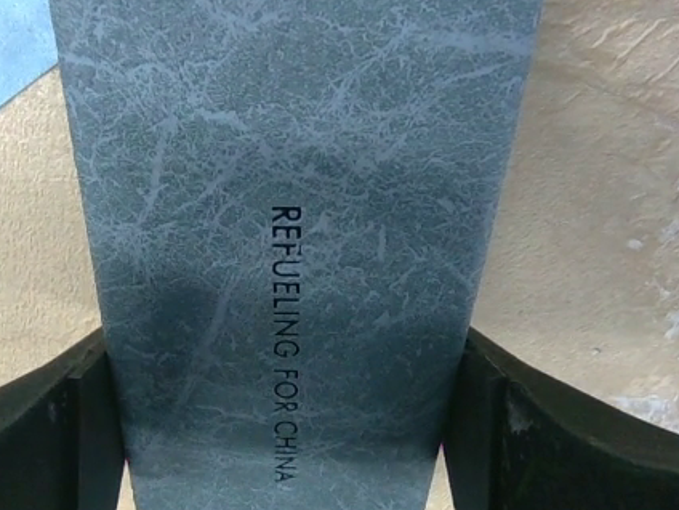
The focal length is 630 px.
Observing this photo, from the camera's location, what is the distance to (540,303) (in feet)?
0.507

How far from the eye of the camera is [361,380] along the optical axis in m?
0.116

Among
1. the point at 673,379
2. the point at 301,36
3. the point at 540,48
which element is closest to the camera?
the point at 301,36

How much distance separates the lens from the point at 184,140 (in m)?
0.092

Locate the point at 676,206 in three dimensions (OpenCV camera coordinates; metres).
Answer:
(0.073, -0.011, 0.141)

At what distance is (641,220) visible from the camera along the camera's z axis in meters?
0.143

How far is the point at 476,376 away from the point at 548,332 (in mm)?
53

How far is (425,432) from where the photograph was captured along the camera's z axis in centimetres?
12.4

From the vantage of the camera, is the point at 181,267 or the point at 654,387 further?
the point at 654,387

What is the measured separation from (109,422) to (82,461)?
0.59 inches

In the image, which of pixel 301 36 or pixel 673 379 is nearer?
pixel 301 36

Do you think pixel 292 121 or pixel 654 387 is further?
pixel 654 387

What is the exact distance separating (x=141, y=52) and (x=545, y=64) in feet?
0.252

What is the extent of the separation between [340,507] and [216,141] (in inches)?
3.34

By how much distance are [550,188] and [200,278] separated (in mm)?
78

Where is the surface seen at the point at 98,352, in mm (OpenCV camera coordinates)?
(-45, 18, 115)

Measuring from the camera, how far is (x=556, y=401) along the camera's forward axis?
0.310 ft

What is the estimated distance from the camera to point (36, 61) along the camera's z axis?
0.115 metres

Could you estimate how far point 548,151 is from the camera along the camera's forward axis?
0.435ft

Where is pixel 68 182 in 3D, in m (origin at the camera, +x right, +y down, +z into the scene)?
(-0.058, -0.016, 0.129)

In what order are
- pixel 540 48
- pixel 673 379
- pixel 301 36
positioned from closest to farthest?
1. pixel 301 36
2. pixel 540 48
3. pixel 673 379

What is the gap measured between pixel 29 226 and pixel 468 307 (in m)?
0.095

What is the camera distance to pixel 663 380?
6.72 inches
